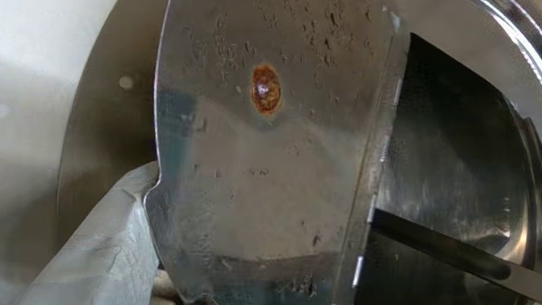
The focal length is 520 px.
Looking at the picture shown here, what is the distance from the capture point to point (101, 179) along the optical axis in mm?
164

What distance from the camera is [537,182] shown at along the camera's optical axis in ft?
0.796

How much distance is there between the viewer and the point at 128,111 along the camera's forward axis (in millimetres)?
169

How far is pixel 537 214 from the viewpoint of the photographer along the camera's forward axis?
0.240 meters

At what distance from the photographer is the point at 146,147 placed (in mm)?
169

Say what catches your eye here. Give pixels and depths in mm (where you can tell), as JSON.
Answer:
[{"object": "dark well", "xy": [443, 302]}, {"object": "thick ladle handle", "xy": [515, 279], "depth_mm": 212}]

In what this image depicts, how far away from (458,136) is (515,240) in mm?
60

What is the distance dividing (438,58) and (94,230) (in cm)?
17.3

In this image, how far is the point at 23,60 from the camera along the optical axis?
16.2 centimetres

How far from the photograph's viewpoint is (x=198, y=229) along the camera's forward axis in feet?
0.442

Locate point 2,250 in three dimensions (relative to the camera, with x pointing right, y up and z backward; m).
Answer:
(-0.076, -0.028, -0.155)

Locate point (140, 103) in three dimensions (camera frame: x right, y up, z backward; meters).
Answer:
(-0.040, 0.015, -0.170)

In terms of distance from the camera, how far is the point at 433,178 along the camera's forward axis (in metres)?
0.218

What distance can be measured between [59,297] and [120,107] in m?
0.095

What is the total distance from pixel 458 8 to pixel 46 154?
0.589 ft
